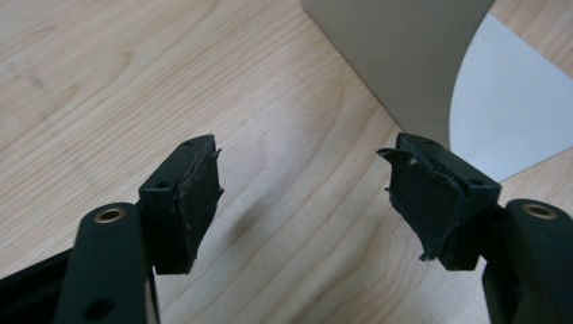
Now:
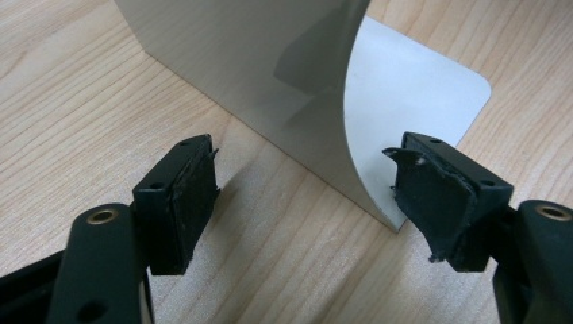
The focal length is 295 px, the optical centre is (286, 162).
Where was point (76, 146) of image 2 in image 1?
[276, 59]
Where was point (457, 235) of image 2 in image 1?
on the gripper
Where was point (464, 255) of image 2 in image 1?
on the gripper
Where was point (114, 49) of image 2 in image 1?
out of view
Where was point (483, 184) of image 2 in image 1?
on the gripper
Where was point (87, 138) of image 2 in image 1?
[283, 54]
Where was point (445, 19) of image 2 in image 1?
out of view
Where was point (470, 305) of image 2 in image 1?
out of view
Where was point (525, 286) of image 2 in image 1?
on the gripper
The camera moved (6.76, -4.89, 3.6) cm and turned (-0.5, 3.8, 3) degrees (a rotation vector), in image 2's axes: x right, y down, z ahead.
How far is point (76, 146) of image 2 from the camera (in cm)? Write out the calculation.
Match in image 1: (276, 59)
Lens distortion: small
Without the rotation = (276, 59) rotated by (0.5, -3.8, -3) degrees = (251, 57)
Parallax in x = 251 - 76 = 175 px
Pixels from centre = 251 - 286 = -35 px
Depth = (focal length * move right - pixels from centre * move ahead) / parallax = (295 * 6.76 - (-35) * 3.6) / 175 = (1994.2 - (-126)) / 175 = 2120.2 / 175 = 12.1 cm
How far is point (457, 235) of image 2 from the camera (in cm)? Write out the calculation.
Match in image 1: it moves with the camera, so can't triangulate
Depth by eye ≈ 6.8 cm
